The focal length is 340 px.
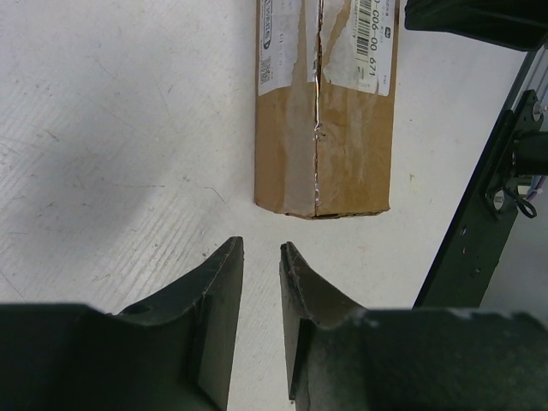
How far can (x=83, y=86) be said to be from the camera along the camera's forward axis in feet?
0.632

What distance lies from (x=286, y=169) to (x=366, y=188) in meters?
0.056

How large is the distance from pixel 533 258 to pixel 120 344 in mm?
734

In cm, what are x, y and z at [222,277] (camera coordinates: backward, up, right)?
(-9.8, -2.0, -1.5)

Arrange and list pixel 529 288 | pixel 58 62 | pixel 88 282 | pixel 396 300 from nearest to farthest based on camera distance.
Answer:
1. pixel 58 62
2. pixel 88 282
3. pixel 396 300
4. pixel 529 288

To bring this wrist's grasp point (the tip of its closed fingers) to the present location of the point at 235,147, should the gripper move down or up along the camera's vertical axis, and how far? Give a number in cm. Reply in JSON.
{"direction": "up", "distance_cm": 6.3}

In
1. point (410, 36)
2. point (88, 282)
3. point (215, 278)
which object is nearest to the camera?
point (215, 278)

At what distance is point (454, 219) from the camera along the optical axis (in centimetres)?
43.8

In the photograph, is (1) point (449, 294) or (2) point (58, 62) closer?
(2) point (58, 62)

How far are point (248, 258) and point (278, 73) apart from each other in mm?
138

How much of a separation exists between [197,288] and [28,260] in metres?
0.154

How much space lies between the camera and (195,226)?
24.0cm

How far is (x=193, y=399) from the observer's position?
73 mm

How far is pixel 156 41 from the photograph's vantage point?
8.32 inches

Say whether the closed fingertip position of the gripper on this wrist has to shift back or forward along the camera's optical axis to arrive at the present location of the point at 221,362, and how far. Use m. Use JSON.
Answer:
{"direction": "back", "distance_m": 0.054}

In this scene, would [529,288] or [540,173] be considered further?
[529,288]

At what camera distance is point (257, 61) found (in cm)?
25.1

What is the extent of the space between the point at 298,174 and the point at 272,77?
69 millimetres

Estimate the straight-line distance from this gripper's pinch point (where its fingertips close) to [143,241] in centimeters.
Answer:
10.8

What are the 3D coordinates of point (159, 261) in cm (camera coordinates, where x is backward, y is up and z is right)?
(-22.9, -3.6, -7.7)

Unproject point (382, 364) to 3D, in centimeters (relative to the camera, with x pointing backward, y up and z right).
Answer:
(-3.0, -1.4, 1.0)

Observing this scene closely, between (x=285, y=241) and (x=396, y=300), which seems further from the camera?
(x=396, y=300)

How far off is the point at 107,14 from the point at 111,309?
0.590 ft

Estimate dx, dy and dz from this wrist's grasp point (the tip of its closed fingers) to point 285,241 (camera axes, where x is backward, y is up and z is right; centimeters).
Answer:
(-13.6, -1.0, 1.6)

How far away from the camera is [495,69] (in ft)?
1.458

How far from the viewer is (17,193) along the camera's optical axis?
182mm

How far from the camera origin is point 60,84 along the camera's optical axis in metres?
0.186
